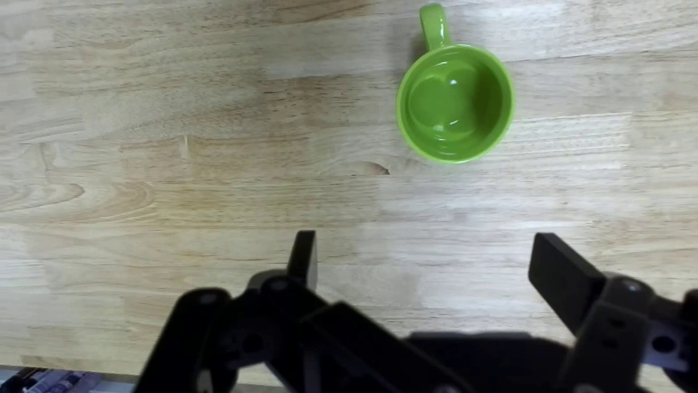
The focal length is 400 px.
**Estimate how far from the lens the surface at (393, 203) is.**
42.2 cm

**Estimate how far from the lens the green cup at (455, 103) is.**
37.2 cm

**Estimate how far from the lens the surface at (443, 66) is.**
36.1 cm

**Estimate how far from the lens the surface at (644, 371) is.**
42.6 cm

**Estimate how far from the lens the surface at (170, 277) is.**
50.2 cm

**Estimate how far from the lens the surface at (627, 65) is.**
34.9 cm

